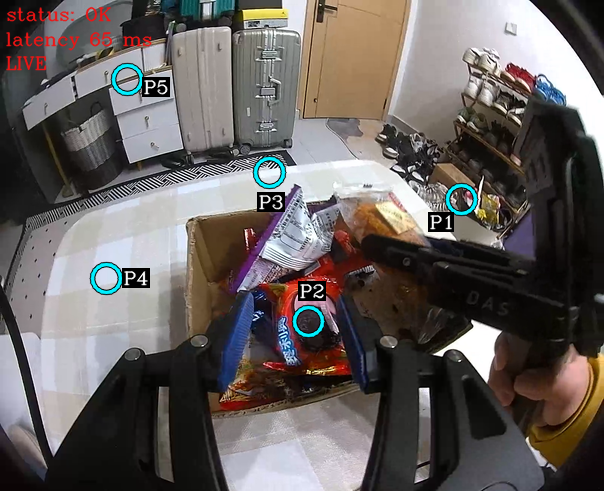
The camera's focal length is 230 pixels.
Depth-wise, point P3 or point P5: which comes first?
point P3
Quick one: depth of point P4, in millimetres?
230
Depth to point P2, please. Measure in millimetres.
137
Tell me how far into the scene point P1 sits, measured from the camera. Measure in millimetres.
755
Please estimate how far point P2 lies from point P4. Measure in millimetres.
274
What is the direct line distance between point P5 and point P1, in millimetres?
1603
